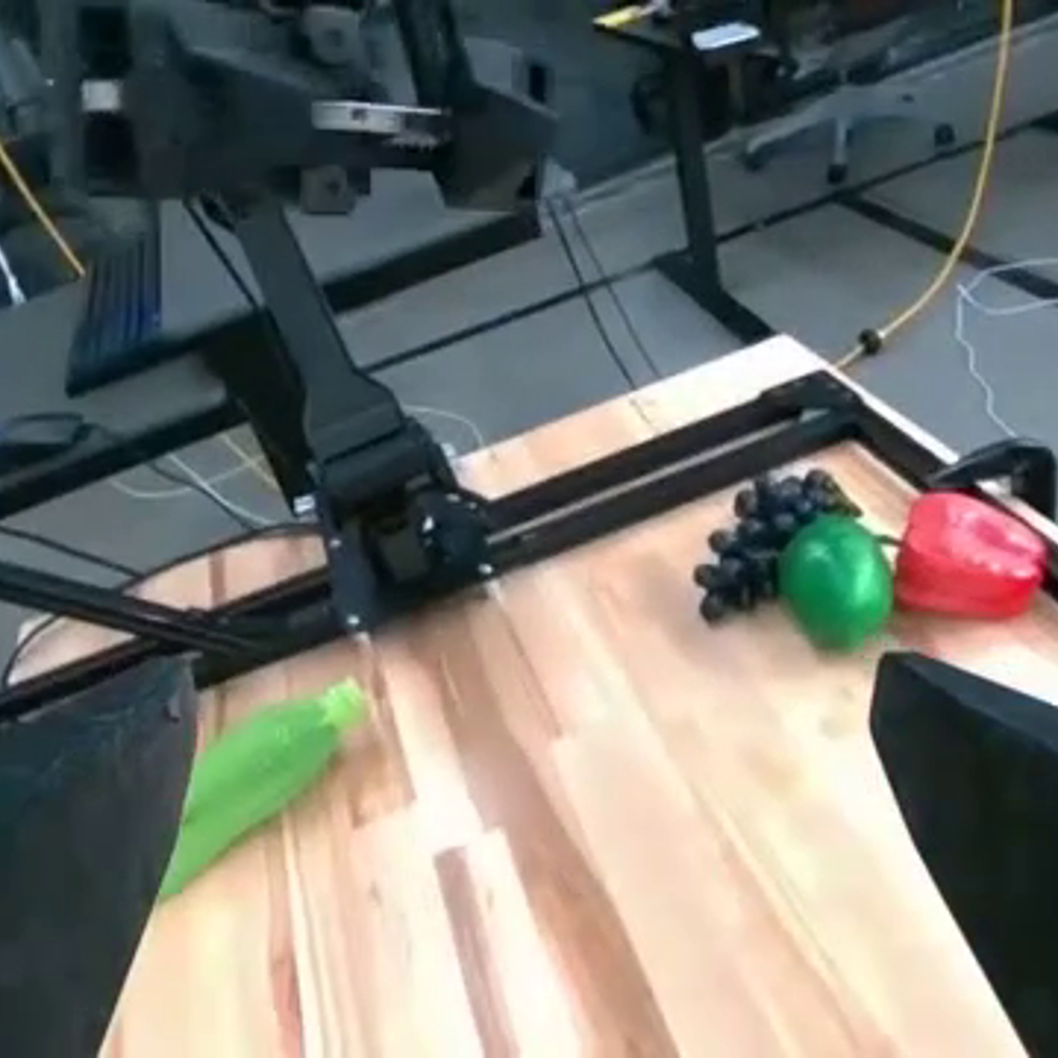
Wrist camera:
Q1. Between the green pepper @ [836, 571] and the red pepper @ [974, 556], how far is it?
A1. It's about 7.9 cm.

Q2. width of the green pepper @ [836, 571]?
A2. Approximately 6.5 cm.

